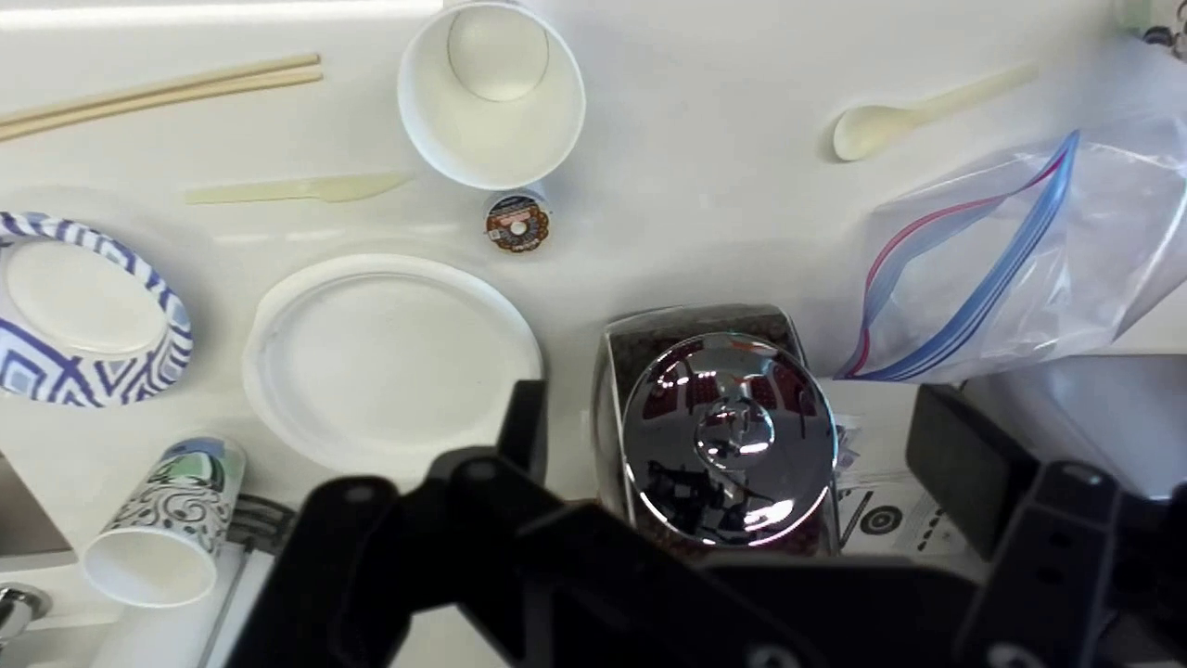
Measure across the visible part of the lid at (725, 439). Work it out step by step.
Real size ~ 13.6 cm
Opposite edges: (623, 439), (836, 439)
Size in the image = 836 - 623 = 213 px
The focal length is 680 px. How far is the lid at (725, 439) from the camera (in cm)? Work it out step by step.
Distance = focal length * real size / size in the image = 680 * 13.6 / 213 = 43.4 cm
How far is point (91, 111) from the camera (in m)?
0.414
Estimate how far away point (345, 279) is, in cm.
47.7
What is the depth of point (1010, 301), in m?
0.446
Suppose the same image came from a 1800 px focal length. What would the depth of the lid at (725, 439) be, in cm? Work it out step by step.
Distance = focal length * real size / size in the image = 1800 * 13.6 / 213 = 114.9 cm
